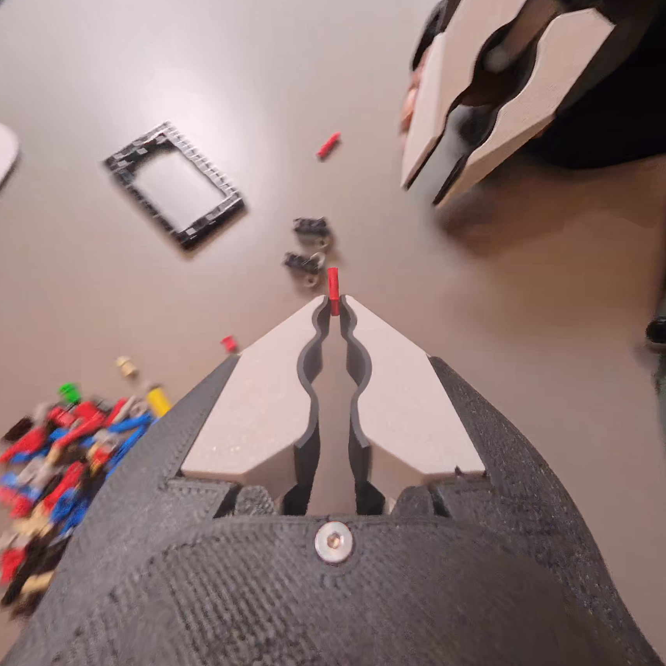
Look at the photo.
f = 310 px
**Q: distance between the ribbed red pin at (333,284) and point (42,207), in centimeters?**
Close to 21.9 centimeters.

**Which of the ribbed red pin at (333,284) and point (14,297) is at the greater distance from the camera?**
That would be point (14,297).

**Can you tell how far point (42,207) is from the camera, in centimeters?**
It's 21.6 centimeters away.

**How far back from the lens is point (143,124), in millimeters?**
235 millimeters or so.

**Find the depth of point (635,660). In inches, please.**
Approximately 1.7 inches.

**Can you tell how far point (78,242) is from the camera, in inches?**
8.3 inches or so.

